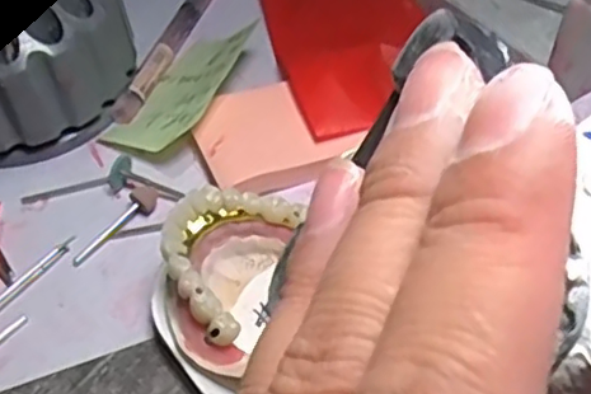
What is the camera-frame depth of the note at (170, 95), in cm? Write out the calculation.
Edges: (256, 20), (132, 149)
Physical size across the view ≈ 7.8 cm
Apparent size = √((256 - 132)² + (149 - 20)²) = 179 px
Focal length ≈ 750 px
Distance = focal length · physical size / apparent size = 750 · 7.8 / 179 = 32.7 cm
